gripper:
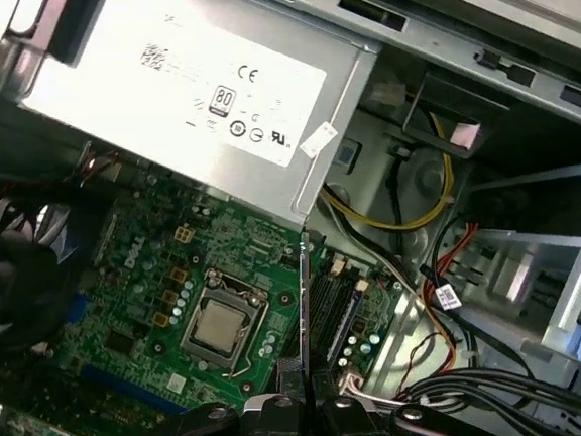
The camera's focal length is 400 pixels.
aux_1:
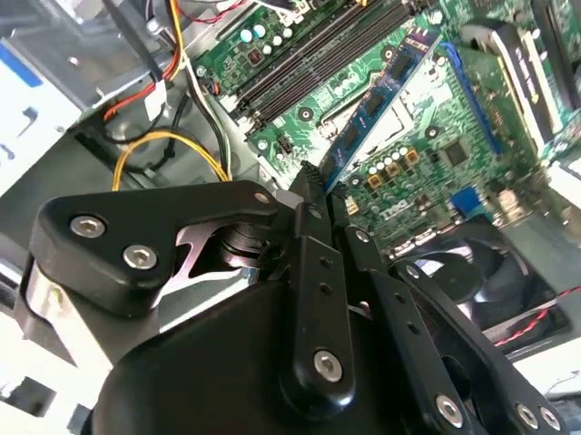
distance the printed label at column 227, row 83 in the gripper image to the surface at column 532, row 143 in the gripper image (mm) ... 165
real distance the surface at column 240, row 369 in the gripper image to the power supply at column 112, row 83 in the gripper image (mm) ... 224
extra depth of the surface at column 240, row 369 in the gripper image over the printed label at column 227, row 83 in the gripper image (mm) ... 140
